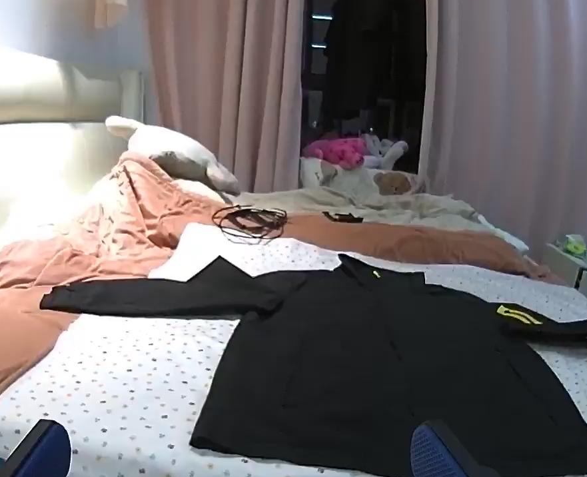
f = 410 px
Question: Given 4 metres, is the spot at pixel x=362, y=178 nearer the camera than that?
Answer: Yes.

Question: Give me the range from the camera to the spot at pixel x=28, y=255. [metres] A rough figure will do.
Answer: 0.83 metres.

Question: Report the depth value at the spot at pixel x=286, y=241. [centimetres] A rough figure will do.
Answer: 118 centimetres.

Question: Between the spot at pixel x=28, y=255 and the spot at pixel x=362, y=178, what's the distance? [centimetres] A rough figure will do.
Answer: 160 centimetres.

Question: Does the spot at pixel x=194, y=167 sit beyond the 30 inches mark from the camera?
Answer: Yes.

